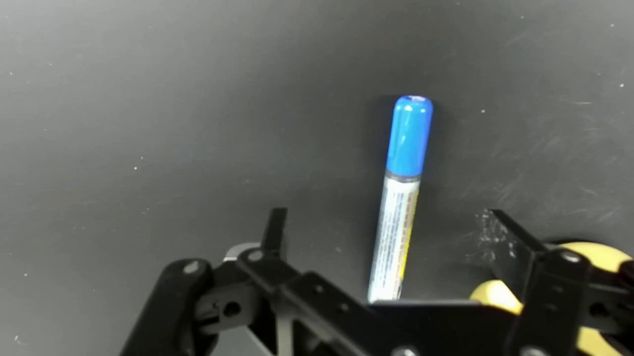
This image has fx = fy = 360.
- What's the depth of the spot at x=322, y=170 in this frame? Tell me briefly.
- Depth: 7.6 in.
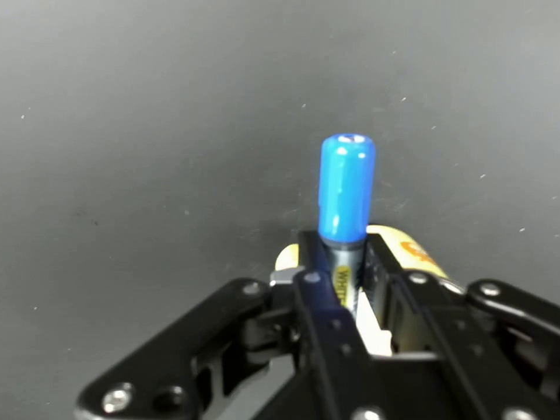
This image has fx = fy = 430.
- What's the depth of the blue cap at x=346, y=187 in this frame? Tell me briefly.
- Depth: 6.0 in.
